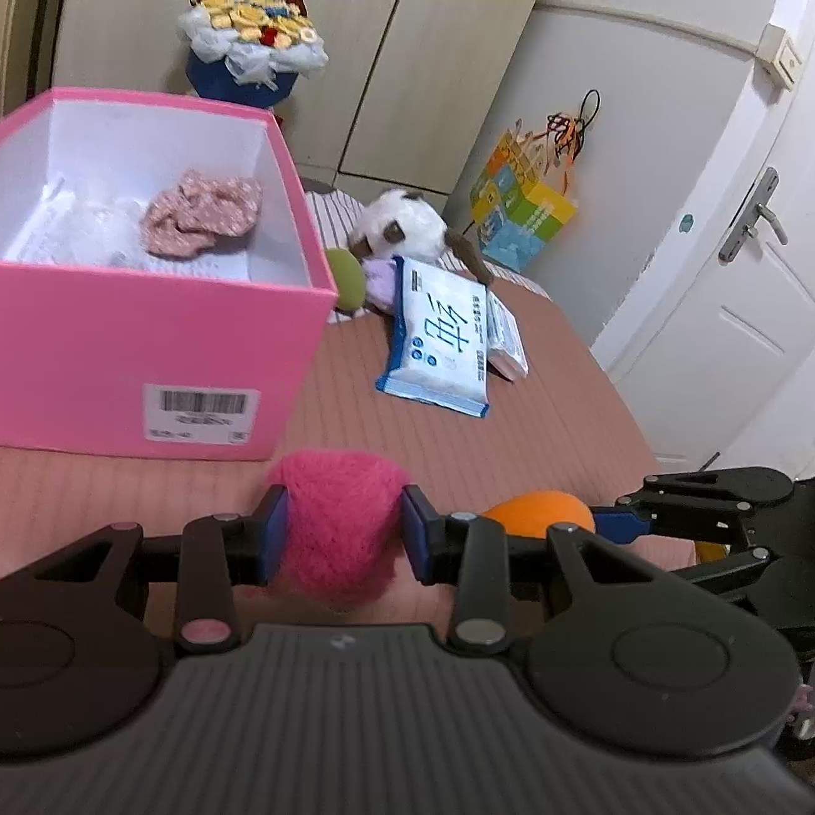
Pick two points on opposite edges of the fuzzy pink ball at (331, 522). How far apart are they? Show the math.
Real size ≈ 5.2 cm
Edges: (321, 602), (342, 450)
Apparent size = √((342 - 321)² + (602 - 450)²) = 153 px
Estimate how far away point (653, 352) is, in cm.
79.3
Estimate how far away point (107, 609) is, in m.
0.060
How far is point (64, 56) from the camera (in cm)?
64.6
